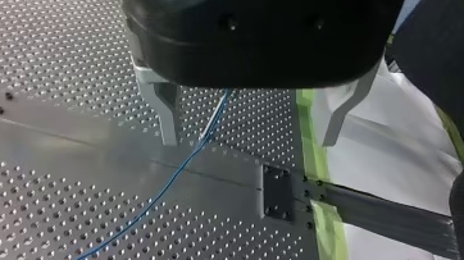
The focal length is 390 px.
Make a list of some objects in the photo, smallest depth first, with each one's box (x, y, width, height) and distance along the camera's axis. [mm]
1. green tape: [296, 90, 51, 170], 621 mm
2. black metal plate: [263, 165, 31, 57], 656 mm

